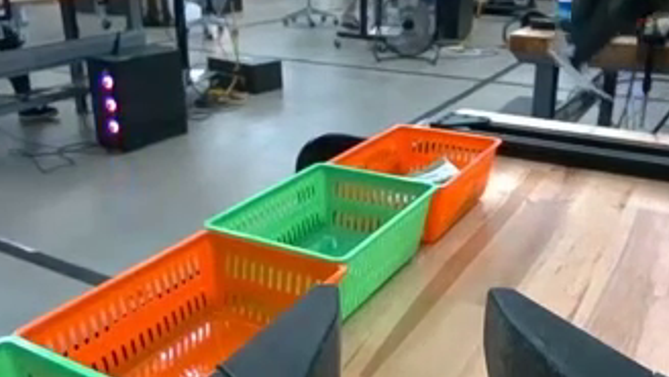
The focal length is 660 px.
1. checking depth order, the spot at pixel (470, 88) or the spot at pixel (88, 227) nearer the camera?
Weighing the spot at pixel (470, 88) against the spot at pixel (88, 227) for camera distance, the nearer is the spot at pixel (88, 227).
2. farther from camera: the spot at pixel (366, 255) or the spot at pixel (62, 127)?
Depth comparison of the spot at pixel (366, 255) and the spot at pixel (62, 127): the farther is the spot at pixel (62, 127).
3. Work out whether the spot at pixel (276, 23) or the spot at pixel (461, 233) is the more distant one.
For the spot at pixel (276, 23) versus the spot at pixel (461, 233), the deeper object is the spot at pixel (276, 23).
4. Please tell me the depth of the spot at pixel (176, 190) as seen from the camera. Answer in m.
The spot at pixel (176, 190) sits 2.95 m from the camera.
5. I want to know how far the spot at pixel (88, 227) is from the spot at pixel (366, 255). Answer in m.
From the spot at pixel (88, 227) to the spot at pixel (366, 255) it is 2.38 m.
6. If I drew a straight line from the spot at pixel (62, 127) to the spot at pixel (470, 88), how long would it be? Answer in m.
Taking depth into account, the spot at pixel (62, 127) and the spot at pixel (470, 88) are 2.59 m apart.
